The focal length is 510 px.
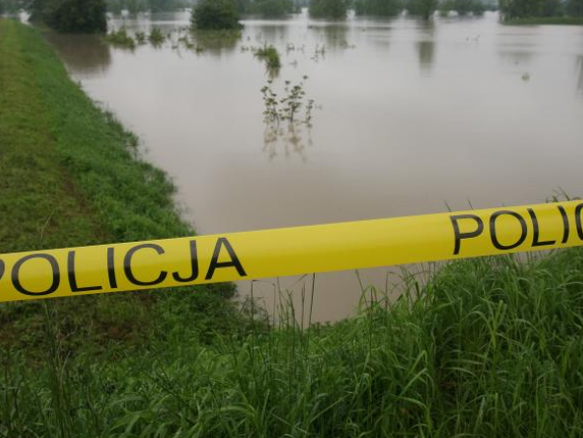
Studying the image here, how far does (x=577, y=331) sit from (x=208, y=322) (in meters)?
2.69

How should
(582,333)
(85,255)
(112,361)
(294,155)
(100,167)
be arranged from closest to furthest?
(85,255), (582,333), (112,361), (100,167), (294,155)

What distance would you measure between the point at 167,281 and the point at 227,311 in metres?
2.93

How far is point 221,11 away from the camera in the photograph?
4436 centimetres

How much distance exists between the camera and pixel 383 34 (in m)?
40.3

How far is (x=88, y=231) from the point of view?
5.47 m

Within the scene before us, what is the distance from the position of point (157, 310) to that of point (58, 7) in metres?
45.8

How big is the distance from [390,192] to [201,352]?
536 centimetres

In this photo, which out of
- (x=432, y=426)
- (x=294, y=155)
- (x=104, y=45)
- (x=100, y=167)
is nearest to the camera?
(x=432, y=426)

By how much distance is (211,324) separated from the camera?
4.18 metres

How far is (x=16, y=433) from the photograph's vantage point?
5.88 feet

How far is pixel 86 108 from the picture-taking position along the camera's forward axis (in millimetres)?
12474

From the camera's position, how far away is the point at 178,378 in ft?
7.16

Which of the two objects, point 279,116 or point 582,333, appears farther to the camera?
point 279,116

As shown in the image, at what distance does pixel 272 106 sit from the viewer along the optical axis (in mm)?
12274

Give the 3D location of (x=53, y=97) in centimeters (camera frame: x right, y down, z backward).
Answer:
(-590, -301, -1257)

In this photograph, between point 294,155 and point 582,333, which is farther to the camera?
point 294,155

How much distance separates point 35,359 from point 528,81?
16261 mm

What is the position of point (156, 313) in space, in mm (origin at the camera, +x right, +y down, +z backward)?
(-1097, 771, -4115)

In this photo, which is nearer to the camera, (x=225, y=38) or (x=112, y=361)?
(x=112, y=361)

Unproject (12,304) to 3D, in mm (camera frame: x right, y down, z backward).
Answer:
(-2201, 676, -4004)

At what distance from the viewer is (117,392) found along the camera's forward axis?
2.15 metres

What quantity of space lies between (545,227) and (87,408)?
1718mm
